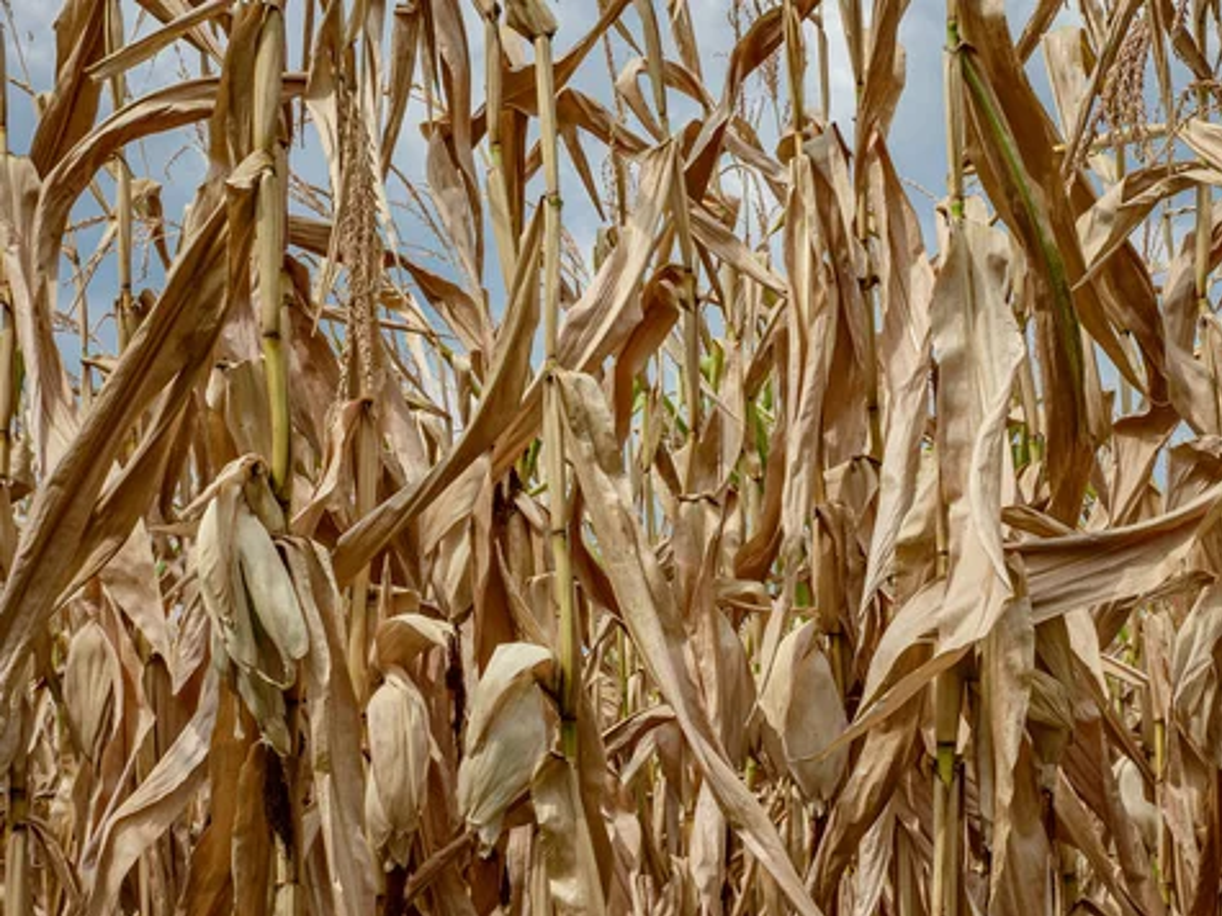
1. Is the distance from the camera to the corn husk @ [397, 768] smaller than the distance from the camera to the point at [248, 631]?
No
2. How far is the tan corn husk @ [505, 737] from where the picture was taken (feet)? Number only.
8
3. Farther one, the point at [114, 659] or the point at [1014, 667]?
point at [114, 659]
